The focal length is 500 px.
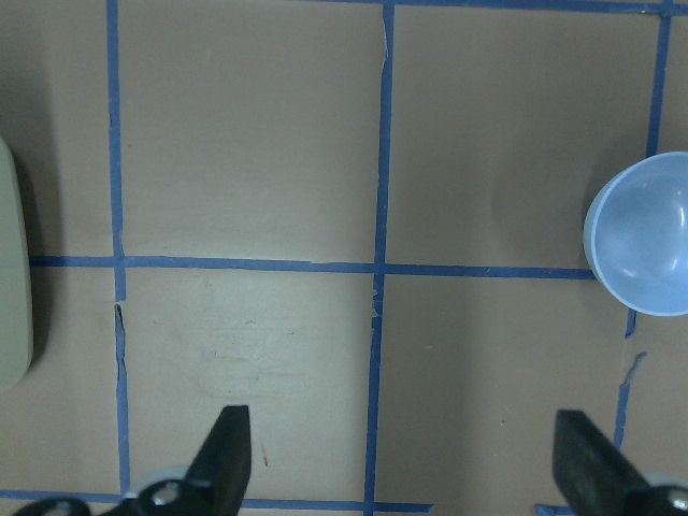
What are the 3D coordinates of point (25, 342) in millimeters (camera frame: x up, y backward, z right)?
(-76, -457, -296)

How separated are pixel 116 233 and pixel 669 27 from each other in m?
0.53

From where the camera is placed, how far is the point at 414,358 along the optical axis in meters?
0.48

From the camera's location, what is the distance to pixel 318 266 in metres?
0.47

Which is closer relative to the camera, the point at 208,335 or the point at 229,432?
the point at 229,432

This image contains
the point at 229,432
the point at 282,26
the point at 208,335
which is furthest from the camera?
the point at 208,335

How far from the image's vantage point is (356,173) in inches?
18.02

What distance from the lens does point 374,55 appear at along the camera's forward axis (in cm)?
44.4

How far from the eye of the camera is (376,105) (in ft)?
1.48

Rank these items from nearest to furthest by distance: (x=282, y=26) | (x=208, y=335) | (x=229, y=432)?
(x=229, y=432) < (x=282, y=26) < (x=208, y=335)

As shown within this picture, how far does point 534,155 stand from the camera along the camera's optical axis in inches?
17.89

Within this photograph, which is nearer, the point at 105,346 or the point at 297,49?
the point at 297,49

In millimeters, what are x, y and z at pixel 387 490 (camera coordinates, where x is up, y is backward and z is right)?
(-231, -499, 41)

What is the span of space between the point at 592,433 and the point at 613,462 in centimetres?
1.3

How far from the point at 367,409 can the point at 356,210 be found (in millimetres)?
194

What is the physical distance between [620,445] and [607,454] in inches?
17.58

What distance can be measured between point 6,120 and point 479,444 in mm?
541

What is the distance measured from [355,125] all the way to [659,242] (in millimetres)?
299

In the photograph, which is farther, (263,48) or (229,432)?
(263,48)

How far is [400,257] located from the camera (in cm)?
46.8

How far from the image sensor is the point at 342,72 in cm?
44.6

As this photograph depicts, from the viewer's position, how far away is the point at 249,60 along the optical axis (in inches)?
17.53

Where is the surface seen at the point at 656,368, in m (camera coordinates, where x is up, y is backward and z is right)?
(-0.105, -0.481, 0.299)
